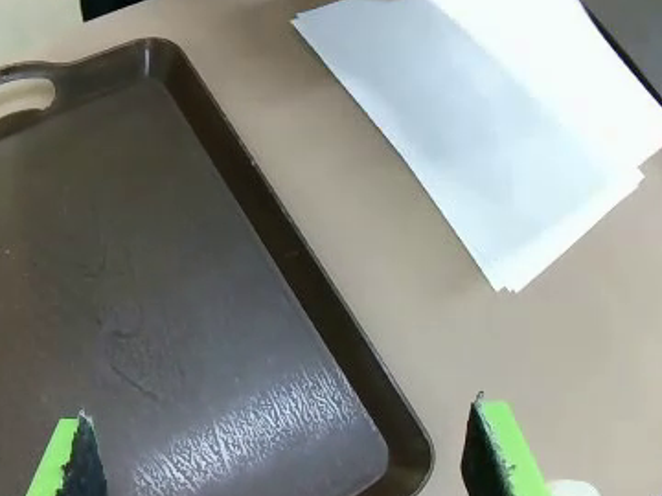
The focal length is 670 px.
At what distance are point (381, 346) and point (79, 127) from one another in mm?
274

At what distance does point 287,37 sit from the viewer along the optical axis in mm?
553

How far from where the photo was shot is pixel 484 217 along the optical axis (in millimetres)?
535

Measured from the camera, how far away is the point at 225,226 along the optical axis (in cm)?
46.7

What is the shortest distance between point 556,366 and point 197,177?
31.3 cm

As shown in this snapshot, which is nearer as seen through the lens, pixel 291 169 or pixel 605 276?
pixel 291 169

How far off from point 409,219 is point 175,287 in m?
0.188

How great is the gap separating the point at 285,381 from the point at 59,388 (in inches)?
5.86

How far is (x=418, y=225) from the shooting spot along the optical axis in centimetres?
51.5

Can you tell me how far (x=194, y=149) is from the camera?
0.483 metres

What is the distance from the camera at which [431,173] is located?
0.536 meters

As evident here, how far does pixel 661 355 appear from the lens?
53.3 centimetres

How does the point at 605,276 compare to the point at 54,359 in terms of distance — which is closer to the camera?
the point at 54,359

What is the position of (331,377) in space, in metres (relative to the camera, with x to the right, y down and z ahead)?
(0.001, 0.088, 0.446)

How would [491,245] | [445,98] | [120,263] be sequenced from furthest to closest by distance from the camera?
1. [445,98]
2. [491,245]
3. [120,263]

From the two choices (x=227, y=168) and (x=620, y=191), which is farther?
(x=620, y=191)

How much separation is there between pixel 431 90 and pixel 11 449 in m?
0.440

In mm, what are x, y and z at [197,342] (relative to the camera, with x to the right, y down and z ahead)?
(-87, 63, 430)

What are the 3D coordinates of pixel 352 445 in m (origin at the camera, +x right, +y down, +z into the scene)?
(0.016, 0.132, 0.432)

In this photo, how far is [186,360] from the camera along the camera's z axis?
42.3 cm

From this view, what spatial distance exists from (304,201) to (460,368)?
17.1cm

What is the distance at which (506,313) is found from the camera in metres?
0.506

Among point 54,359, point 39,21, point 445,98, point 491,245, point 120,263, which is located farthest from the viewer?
point 39,21
